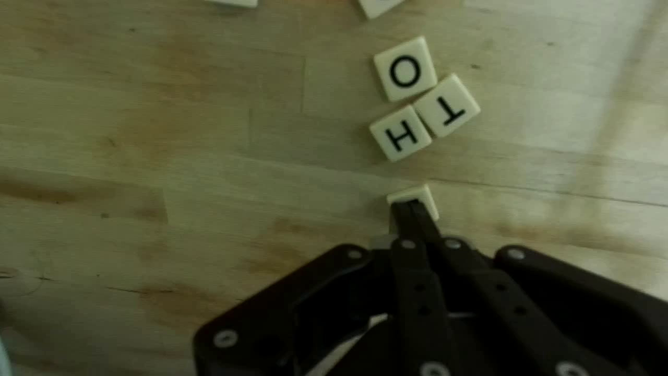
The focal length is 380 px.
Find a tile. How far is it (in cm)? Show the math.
Position in the image: (404, 64)
Edge pixels: (381, 79), (432, 60)
Size in the image = sqrt((432 - 381)^2 + (79 - 60)^2) = 54 px
Actual size: about 1.9 cm
Distance from the camera = focal length * actual size / size in the image = 380 * 1.9 / 54 = 13.4 cm
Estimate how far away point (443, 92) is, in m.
0.141
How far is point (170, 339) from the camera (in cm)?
24.9
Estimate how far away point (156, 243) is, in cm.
20.2
